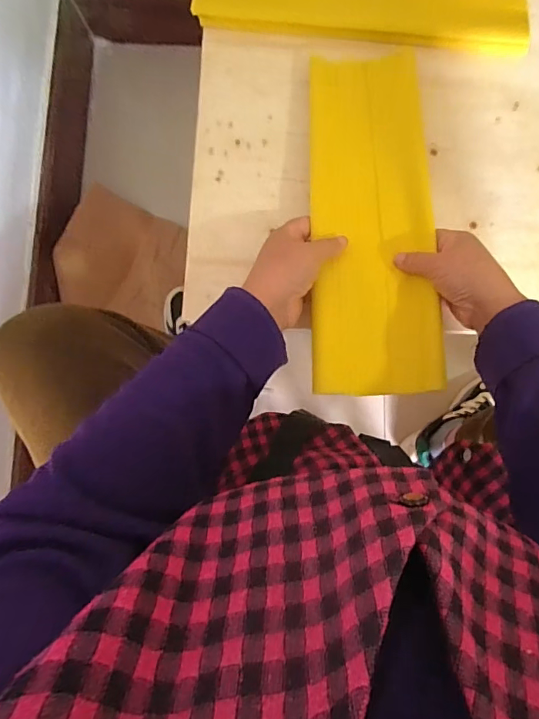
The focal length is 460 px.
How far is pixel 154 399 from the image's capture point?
312 millimetres

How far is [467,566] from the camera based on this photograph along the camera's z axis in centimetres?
21.0

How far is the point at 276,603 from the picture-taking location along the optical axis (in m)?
0.197

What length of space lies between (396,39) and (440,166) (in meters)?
0.149

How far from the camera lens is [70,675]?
16.1cm

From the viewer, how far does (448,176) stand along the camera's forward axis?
0.469 metres

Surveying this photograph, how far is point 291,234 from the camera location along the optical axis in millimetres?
419

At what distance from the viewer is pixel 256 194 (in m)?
0.489

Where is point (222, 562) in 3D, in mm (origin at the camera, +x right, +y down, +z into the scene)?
(-20, 97, 227)

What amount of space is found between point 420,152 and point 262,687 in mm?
456

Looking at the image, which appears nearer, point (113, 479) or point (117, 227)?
point (113, 479)

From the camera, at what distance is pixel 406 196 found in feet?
1.440

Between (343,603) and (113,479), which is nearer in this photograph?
(343,603)

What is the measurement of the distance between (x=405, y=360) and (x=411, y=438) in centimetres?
44.6

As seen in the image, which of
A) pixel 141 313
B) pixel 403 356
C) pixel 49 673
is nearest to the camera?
pixel 49 673

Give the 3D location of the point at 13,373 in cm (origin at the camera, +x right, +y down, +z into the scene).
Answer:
(-21.8, 1.1, 44.2)

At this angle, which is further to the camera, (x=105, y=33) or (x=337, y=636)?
(x=105, y=33)

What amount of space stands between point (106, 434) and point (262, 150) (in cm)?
34.7

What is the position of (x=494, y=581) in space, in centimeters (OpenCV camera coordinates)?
(11.1, 10.8, 21.1)

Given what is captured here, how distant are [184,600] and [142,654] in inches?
1.16

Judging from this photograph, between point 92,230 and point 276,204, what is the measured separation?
524 mm

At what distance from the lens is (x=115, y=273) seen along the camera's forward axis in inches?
36.61

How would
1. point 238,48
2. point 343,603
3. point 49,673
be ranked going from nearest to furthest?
point 49,673 < point 343,603 < point 238,48
